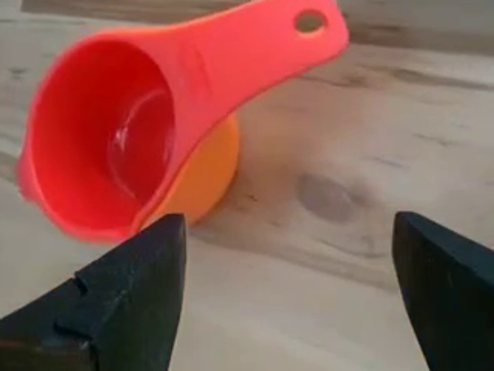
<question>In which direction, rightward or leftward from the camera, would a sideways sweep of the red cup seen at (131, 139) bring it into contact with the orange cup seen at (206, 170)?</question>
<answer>Rightward.</answer>
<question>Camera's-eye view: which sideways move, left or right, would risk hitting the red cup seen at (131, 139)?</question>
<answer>Left.</answer>
